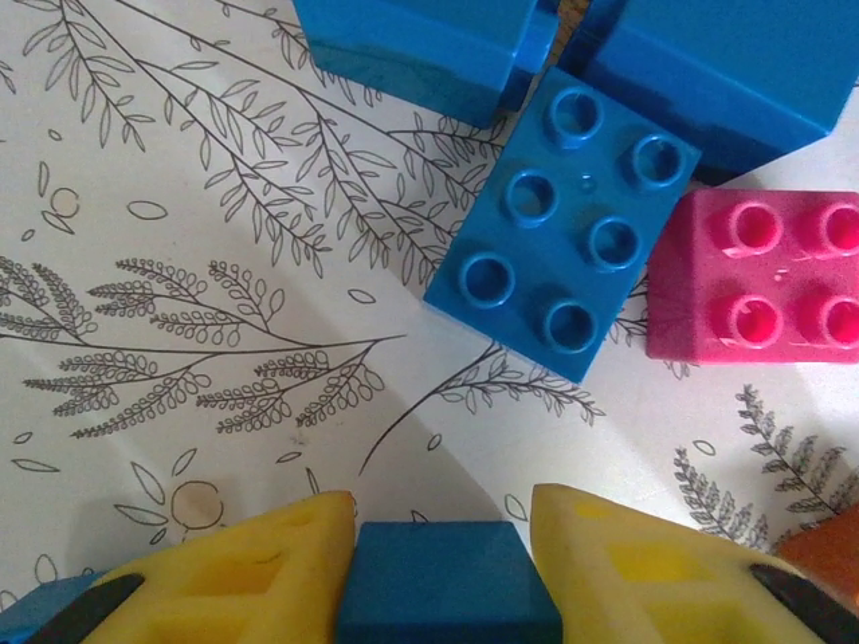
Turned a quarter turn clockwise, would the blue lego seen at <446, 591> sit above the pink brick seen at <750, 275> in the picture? yes
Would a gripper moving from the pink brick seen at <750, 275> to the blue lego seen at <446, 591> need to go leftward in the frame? yes
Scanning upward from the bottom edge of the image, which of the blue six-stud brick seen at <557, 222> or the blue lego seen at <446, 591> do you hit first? the blue lego
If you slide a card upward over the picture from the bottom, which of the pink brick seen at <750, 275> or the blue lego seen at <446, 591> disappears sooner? the blue lego
